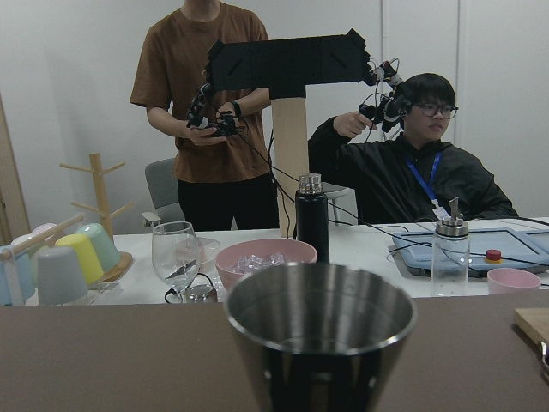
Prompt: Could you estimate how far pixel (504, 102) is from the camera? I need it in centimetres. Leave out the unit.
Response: 234.4

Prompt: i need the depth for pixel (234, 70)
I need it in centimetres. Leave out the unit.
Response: 107.8

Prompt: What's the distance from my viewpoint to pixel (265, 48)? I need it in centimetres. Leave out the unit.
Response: 105.6

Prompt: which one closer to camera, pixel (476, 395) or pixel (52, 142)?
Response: pixel (476, 395)

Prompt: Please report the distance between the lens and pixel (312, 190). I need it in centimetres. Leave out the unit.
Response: 85.2

